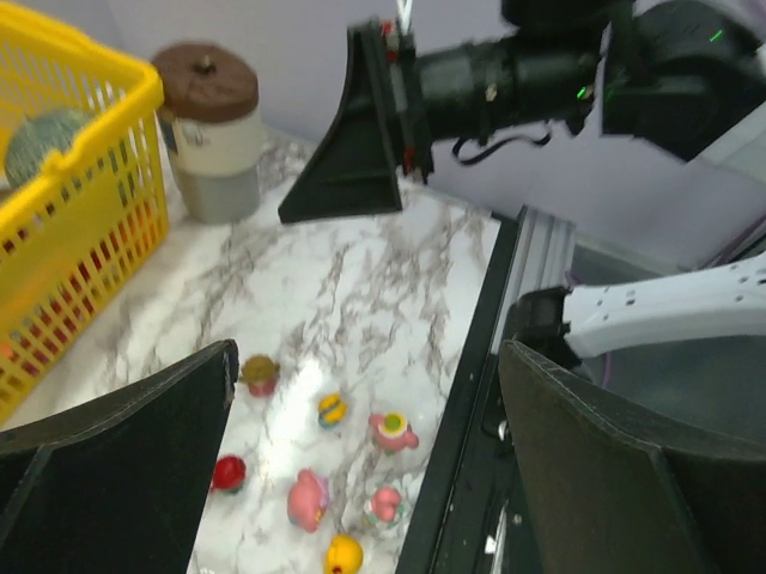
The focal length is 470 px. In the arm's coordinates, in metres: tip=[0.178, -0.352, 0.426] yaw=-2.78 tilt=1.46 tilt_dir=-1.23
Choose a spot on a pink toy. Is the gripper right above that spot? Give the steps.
Pink toy: pixel (309, 493)
Spot straight below the gripper: (318, 517)
Gap right in the picture ≈ -0.010 m
Gap up in the picture ≈ 0.021 m
Picture right, in the arm's axes = (cos(yaw), sin(yaw)) = (cos(-2.78), sin(-2.78)) = (-0.935, -0.354)
Picture up, in the arm's axes = (-sin(yaw), cos(yaw)) = (0.354, -0.935)
Move = gap right · picture right + gap up · picture up = -0.010 · (-0.935, -0.354) + 0.021 · (0.354, -0.935) = (0.017, -0.016) m
Target = tip + move = (0.178, -0.352) + (0.017, -0.016) = (0.195, -0.368) m
Length of the move = √(0.017² + (-0.016)²) = 0.023 m
Lined up (within 0.02 m)? 0.023 ≥ 0.02, so no
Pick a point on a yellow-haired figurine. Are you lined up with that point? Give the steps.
Yellow-haired figurine: pixel (333, 407)
Spot straight below the gripper: (318, 517)
Gap right in the picture ≈ 0.009 m
Gap up in the picture ≈ 0.111 m
Picture right, in the arm's axes = (cos(yaw), sin(yaw)) = (cos(-2.78), sin(-2.78)) = (-0.935, -0.354)
Picture up, in the arm's axes = (-sin(yaw), cos(yaw)) = (0.354, -0.935)
Move = gap right · picture right + gap up · picture up = 0.009 · (-0.935, -0.354) + 0.111 · (0.354, -0.935) = (0.031, -0.107) m
Target = tip + move = (0.178, -0.352) + (0.031, -0.107) = (0.209, -0.459) m
Length of the move = √(0.031² + (-0.107)²) = 0.111 m
Lined up (within 0.02 m)? 0.111 ≥ 0.02, so no
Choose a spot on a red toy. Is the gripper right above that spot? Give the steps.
Red toy: pixel (230, 471)
Spot straight below the gripper: (318, 517)
Gap right in the picture ≈ -0.090 m
Gap up in the picture ≈ 0.040 m
Picture right, in the arm's axes = (cos(yaw), sin(yaw)) = (cos(-2.78), sin(-2.78)) = (-0.935, -0.354)
Picture up, in the arm's axes = (-sin(yaw), cos(yaw)) = (0.354, -0.935)
Move = gap right · picture right + gap up · picture up = -0.090 · (-0.935, -0.354) + 0.040 · (0.354, -0.935) = (0.098, -0.006) m
Target = tip + move = (0.178, -0.352) + (0.098, -0.006) = (0.276, -0.358) m
Length of the move = √(0.098² + (-0.006)²) = 0.098 m
Lined up (within 0.02 m)? 0.098 ≥ 0.02, so no
